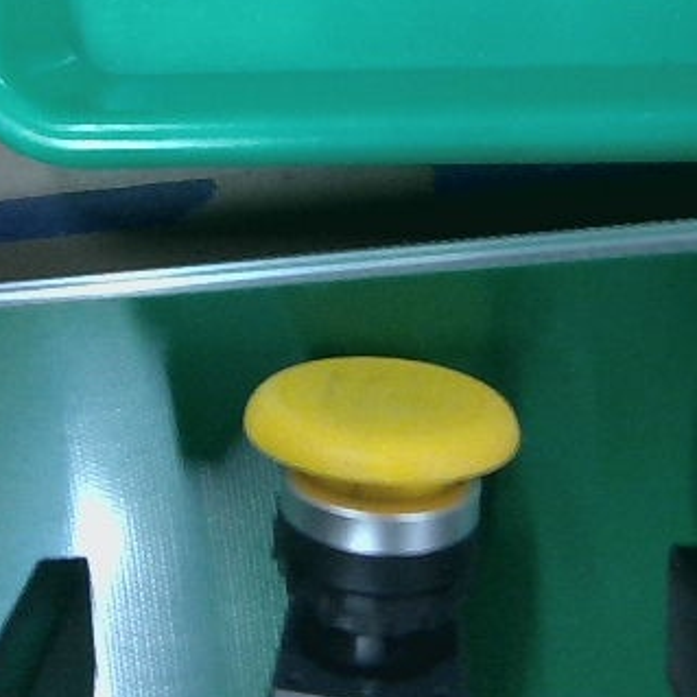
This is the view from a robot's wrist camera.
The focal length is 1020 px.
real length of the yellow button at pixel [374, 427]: 43 millimeters
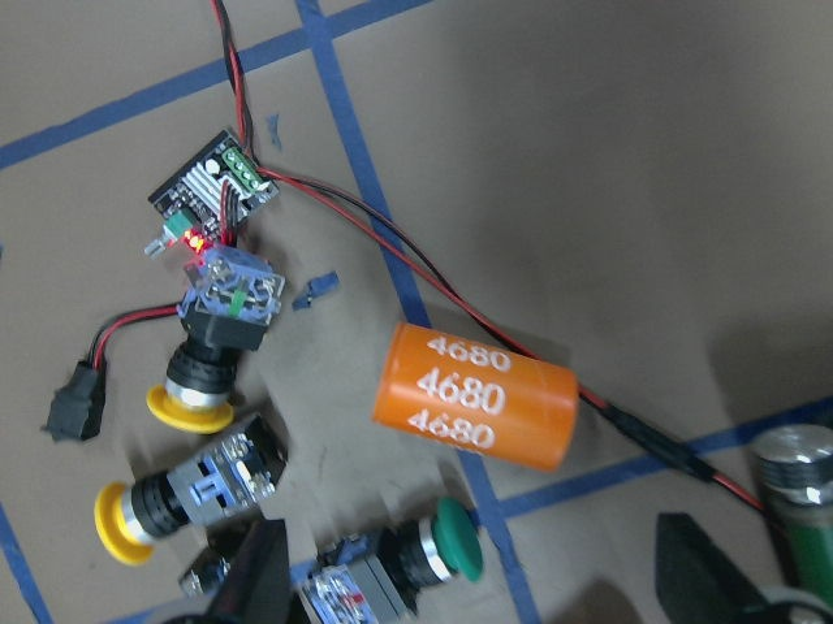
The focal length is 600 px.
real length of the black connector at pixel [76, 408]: 38 millimeters
